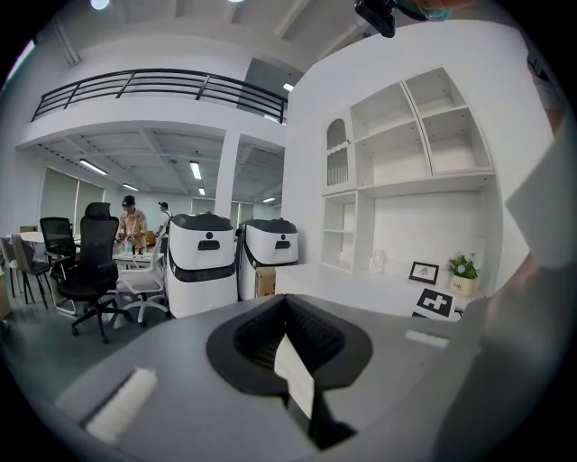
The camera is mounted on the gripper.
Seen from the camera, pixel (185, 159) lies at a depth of 8 ft.
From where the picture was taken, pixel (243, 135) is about 6 ft away.
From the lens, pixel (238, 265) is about 4 ft away.
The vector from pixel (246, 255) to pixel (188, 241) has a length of 2 ft.
